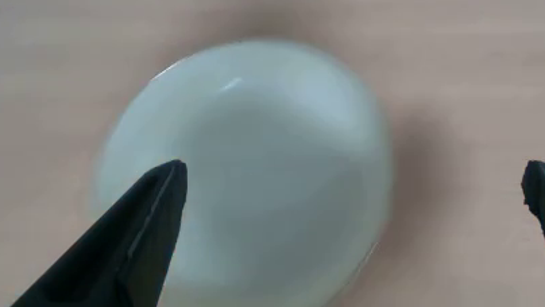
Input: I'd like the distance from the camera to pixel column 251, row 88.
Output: About 9.3 inches
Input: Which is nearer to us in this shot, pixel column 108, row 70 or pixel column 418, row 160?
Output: Pixel column 418, row 160
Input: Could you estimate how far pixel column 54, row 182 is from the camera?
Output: About 10.9 inches
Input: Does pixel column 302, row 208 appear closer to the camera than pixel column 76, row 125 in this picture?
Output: Yes
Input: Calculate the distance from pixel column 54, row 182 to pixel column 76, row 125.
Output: About 1.5 inches
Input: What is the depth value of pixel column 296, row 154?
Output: About 9.0 inches
